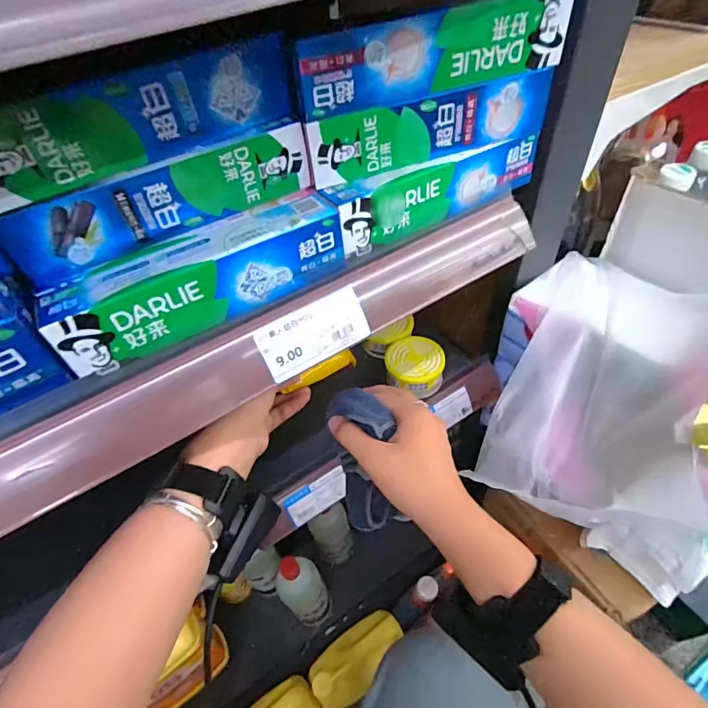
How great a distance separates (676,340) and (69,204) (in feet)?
1.597

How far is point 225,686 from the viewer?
2.250ft

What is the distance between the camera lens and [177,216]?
277 millimetres

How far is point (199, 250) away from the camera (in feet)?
0.902

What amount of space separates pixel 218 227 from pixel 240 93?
8.1cm

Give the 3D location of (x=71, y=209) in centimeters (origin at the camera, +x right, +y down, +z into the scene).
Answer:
(-15.8, -8.0, 24.3)

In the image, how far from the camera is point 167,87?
242 millimetres

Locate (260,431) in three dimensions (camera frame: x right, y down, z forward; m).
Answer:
(-0.081, 0.067, 0.376)

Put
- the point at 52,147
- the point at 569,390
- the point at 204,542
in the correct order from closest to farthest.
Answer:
the point at 52,147, the point at 204,542, the point at 569,390

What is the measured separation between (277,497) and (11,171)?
0.341 meters

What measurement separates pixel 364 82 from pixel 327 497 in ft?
1.260

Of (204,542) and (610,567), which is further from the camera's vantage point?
(610,567)

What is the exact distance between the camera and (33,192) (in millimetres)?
232

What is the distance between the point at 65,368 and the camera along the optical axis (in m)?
0.258

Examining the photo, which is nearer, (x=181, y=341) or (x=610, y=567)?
(x=181, y=341)

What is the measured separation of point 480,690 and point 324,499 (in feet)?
0.756

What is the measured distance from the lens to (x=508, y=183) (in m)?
0.363

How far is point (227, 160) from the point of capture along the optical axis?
27.2 cm

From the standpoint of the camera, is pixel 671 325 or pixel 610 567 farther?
pixel 610 567

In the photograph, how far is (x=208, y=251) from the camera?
0.271m

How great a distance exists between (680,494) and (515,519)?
35.2 cm

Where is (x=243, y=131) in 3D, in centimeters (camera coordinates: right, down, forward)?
(-7.0, -14.1, 27.7)

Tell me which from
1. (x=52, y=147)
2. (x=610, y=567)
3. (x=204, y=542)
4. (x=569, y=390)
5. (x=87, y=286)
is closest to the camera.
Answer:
(x=52, y=147)
